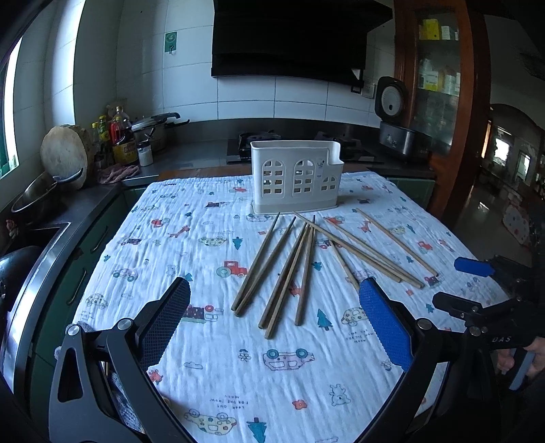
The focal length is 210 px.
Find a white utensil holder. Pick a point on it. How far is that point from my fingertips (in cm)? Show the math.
Where the fingertips would meet: pixel (274, 275), depth ≈ 13.1 cm
White utensil holder: pixel (294, 177), depth ≈ 40.7 cm
Ahead = object depth − fingertip depth = 40.7 − 13.1 = 27.6 cm
Right of the fingertips ≈ 3.8 cm
Down from the fingertips ≈ -11.9 cm
Distance = √(ahead² + right² + down²) = √(27.6² + 3.8² + (-11.9)²) = 30.3 cm
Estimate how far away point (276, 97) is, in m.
1.079
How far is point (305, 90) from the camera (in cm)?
107.5
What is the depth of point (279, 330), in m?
0.226
